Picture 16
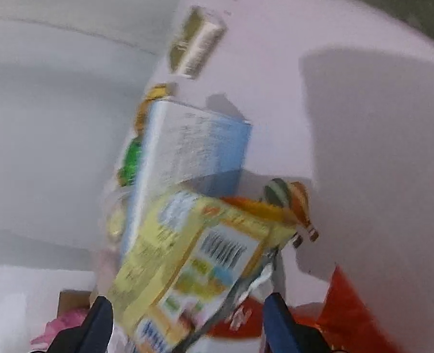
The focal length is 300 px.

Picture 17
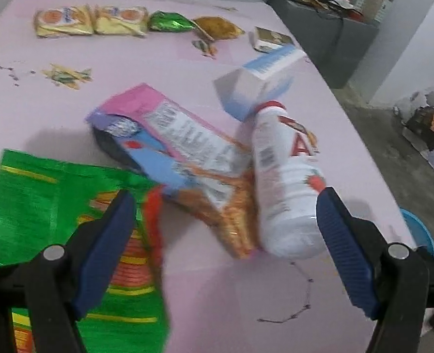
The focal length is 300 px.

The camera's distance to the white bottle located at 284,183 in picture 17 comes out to 23.4 cm.
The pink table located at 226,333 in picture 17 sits 22.5 cm from the camera.
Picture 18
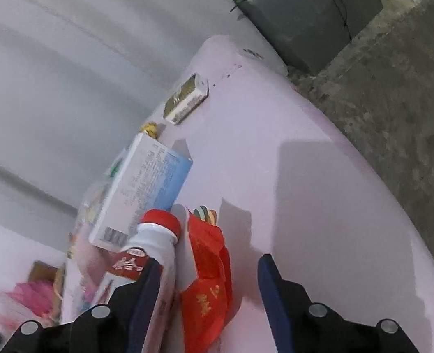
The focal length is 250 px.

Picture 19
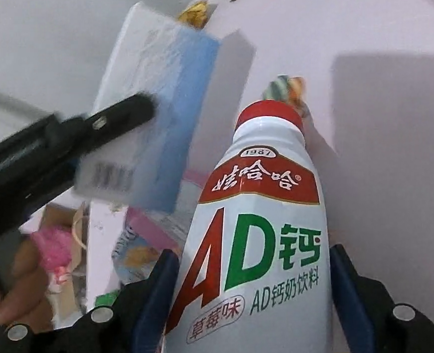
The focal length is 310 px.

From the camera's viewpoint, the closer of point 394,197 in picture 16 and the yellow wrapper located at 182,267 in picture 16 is point 394,197 in picture 16.
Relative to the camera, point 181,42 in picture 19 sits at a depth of 18.9 cm.
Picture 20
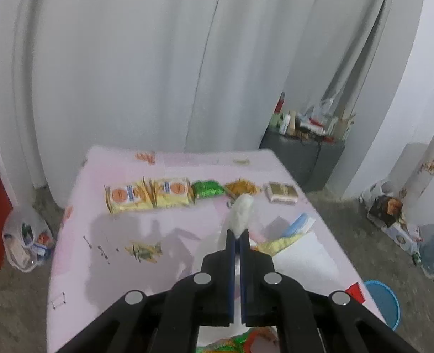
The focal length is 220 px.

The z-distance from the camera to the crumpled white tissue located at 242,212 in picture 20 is 12.1 cm.
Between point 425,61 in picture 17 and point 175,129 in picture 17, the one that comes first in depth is point 175,129 in picture 17.
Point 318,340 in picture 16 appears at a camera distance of 8.3 cm.
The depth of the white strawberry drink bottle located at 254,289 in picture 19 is 8.6 cm.
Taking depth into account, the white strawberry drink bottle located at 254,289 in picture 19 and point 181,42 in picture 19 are 16.2 cm apart.
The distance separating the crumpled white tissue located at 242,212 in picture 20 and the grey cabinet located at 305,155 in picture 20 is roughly 117.3 cm.
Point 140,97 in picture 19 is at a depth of 17.5 cm.
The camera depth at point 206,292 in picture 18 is 15.2 cm.
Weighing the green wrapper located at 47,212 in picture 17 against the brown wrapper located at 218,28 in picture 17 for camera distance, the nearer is the green wrapper.
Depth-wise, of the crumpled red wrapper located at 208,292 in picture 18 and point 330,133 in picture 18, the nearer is the crumpled red wrapper located at 208,292 in picture 18.
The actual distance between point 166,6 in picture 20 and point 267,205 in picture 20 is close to 79.5 cm.
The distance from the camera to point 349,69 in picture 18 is 80.6 cm.
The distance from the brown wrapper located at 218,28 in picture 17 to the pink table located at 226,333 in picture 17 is 45.0 cm.
